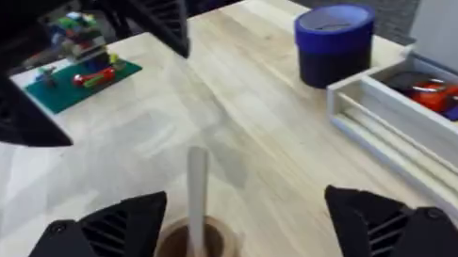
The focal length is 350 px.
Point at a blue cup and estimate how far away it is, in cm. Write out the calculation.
Location: (334, 44)
Edges: (298, 50), (372, 40)
Apparent size = √((372 - 298)² + (50 - 40)²) = 75 px
Actual size ≈ 8.7 cm
Depth = focal length × actual size / apparent size = 350 × 8.7 / 75 = 40.6 cm
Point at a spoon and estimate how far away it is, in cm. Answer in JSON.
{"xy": [196, 210], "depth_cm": 22.7}
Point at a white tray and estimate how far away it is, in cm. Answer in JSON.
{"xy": [428, 130], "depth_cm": 30.3}
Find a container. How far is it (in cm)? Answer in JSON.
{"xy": [189, 254], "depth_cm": 23.9}
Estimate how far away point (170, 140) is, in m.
0.42
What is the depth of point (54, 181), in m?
0.40
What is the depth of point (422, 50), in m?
0.36
